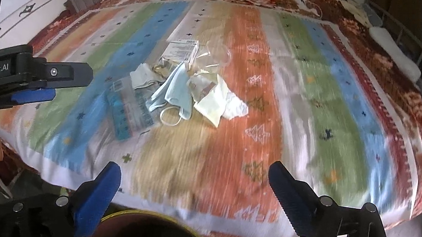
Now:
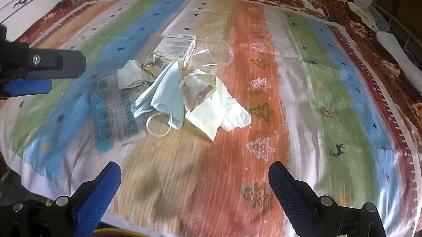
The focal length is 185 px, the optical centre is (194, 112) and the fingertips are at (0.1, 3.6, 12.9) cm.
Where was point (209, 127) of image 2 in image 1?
[213, 115]
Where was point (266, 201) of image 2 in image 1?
[264, 176]
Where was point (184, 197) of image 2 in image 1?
[195, 173]
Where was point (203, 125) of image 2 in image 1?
[208, 113]
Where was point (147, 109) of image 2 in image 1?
[160, 104]
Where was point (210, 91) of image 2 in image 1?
[213, 87]
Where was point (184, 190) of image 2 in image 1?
[194, 167]
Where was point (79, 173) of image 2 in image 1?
[101, 161]
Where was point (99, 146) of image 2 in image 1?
[119, 136]
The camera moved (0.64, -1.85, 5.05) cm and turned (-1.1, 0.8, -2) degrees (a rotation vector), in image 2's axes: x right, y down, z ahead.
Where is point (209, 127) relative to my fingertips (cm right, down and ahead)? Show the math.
Same point in image 1: (213, 115)
Lens distortion: small
Without the rotation = (213, 115) rotated by (1.1, -0.8, 2) degrees = (210, 112)
Disparity in y = 112 - 127 = -15 px
Pixels from centre = 112 - 112 = 0 px
Depth = (focal length * move down - pixels from centre * move ahead) / disparity = (185 * (-1.85) - 0 * 5.05) / (-15) = (-342.25 - 0) / (-15) = -342.25 / (-15) = 22.8 cm
Right of the camera = (x - centre x) * depth / focal length = (209 - 194) * 22.8 / 185 = 1.8 cm
Down from the camera = (y - centre y) * depth / focal length = (127 - 112) * 22.8 / 185 = 1.8 cm
Offset = (right, down, depth) - fingertips = (1.8, 1.8, 22.8) - (0.1, 3.6, 12.9) = (1.7, -1.8, 9.9) cm
Is that point where the fingertips would close? no
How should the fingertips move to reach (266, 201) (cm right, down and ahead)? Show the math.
Same point in image 1: (264, 176)
Lens distortion: too large to triangulate
Depth by eye ≈ 19.7 cm
Right of the camera ≈ 8.9 cm
Down from the camera ≈ 11.0 cm
Offset = (right, down, depth) - fingertips = (8.9, 11.0, 19.7) - (0.1, 3.6, 12.9) = (8.8, 7.4, 6.8) cm
Is that point where the fingertips would close? no
